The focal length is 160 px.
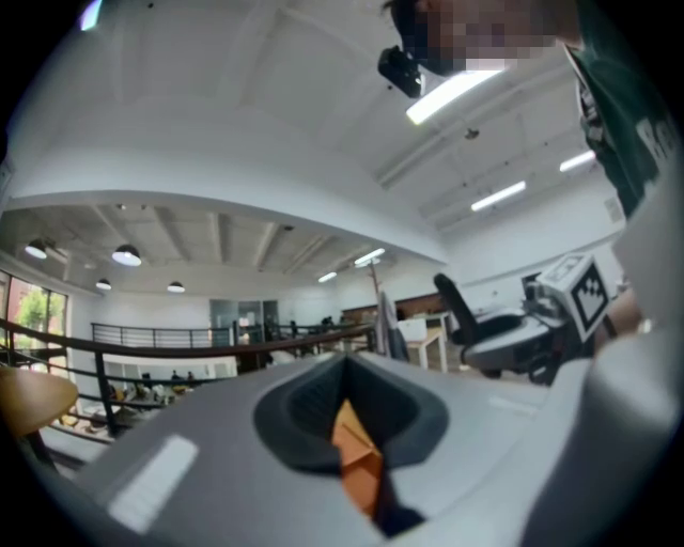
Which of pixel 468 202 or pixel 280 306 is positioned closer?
pixel 468 202

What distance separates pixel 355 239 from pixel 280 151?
4.843 ft

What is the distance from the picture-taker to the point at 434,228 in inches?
161.32

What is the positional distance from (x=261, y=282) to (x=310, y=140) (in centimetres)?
555.6

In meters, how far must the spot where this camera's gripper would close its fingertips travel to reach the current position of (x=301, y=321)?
6.488

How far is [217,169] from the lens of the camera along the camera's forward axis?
1097mm

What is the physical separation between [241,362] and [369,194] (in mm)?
5225

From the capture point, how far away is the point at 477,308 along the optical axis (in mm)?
3588

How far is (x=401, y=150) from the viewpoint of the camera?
7.545 ft

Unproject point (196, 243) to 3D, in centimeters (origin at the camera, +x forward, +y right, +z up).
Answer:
(381.1, -446.1, 90.2)

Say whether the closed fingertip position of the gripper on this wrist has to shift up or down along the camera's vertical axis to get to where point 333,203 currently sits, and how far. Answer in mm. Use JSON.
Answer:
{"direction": "up", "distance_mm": 905}

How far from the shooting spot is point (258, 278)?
6.080 m

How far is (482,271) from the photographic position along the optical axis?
11.579 feet

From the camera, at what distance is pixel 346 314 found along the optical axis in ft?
19.933

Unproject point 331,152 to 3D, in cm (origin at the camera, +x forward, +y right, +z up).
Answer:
(217.6, -19.3, 189.4)

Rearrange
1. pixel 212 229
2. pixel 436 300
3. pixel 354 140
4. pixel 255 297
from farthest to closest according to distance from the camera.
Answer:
pixel 255 297 > pixel 436 300 > pixel 212 229 > pixel 354 140

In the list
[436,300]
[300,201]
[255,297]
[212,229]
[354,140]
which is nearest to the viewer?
[300,201]

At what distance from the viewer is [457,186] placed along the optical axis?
2.970 metres

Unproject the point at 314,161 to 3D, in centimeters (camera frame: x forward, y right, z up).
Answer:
(188.7, -39.3, 148.7)

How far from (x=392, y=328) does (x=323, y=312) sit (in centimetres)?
531.0

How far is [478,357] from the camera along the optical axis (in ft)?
0.392

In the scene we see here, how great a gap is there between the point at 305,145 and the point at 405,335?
9.253ft

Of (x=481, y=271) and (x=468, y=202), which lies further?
(x=481, y=271)

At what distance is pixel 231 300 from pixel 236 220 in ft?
11.809

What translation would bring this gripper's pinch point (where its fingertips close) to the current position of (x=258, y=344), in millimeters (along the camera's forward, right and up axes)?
(960, -655, -487)

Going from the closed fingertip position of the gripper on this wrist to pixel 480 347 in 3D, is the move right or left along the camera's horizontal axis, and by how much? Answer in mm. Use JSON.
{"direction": "right", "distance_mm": 128}

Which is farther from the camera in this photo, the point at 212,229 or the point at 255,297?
the point at 255,297
